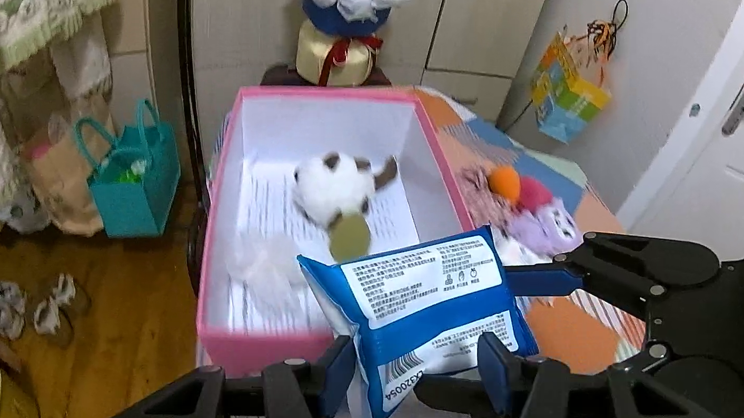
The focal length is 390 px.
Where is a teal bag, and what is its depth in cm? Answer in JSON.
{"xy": [133, 206], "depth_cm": 79.6}
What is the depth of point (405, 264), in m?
0.166
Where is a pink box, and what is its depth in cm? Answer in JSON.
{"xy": [279, 128], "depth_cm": 41.2}
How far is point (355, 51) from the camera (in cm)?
83.2
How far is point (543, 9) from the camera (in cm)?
108.3
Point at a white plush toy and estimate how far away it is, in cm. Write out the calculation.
Position in the image: (335, 184)
Endpoints: (333, 152), (359, 214)
Apparent size = sqrt((359 - 333)^2 + (214 - 152)^2) = 67 px
Actual size ≈ 6.7 cm
Depth = focal length * actual size / apparent size = 390 * 6.7 / 67 = 39.0 cm
